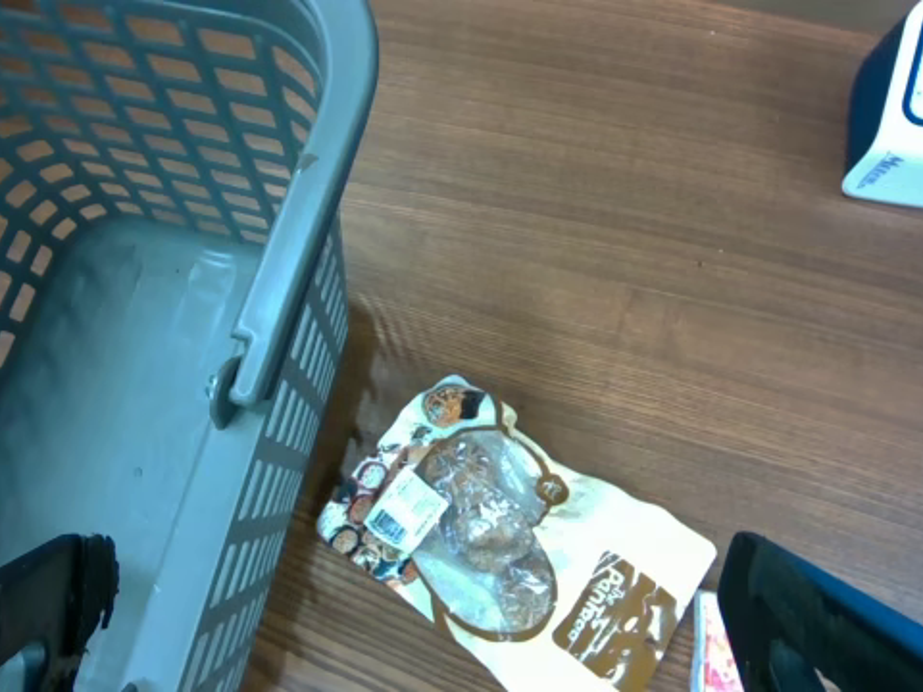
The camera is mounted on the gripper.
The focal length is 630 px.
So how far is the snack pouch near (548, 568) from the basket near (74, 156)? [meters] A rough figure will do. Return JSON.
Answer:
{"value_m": 0.41}
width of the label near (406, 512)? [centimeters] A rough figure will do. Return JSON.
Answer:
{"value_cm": 4}
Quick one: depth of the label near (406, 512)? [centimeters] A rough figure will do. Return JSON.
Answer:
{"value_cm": 42}
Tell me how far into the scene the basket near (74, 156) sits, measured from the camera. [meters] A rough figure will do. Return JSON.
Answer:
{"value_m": 0.41}
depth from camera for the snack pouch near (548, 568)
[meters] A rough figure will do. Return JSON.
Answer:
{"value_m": 0.40}
